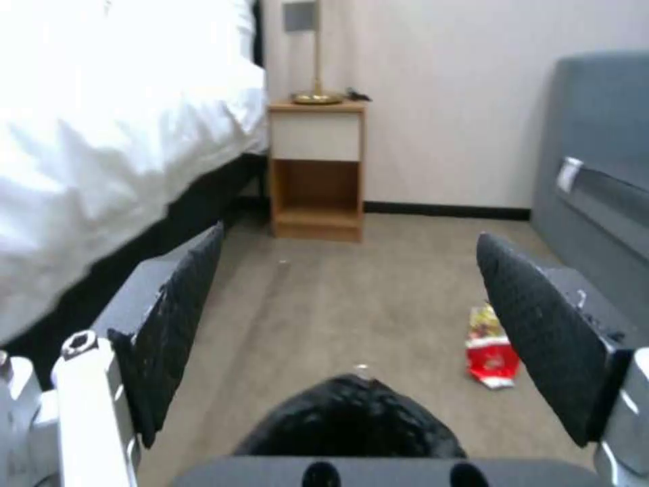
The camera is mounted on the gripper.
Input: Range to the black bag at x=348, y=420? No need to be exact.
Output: It's about 40 cm away.
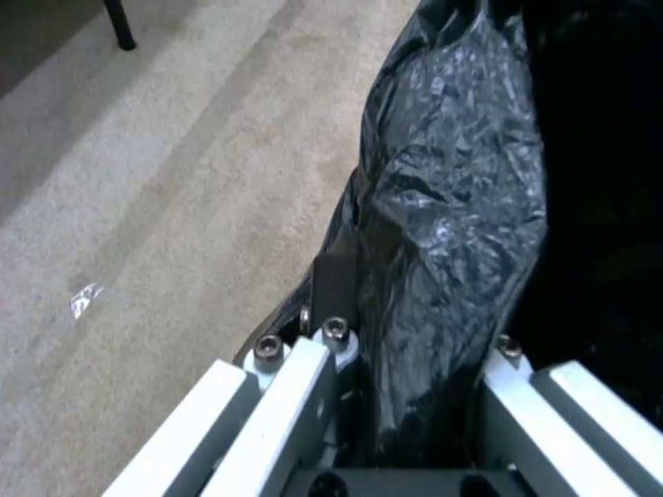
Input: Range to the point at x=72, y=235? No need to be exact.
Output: It's about 44 cm away.
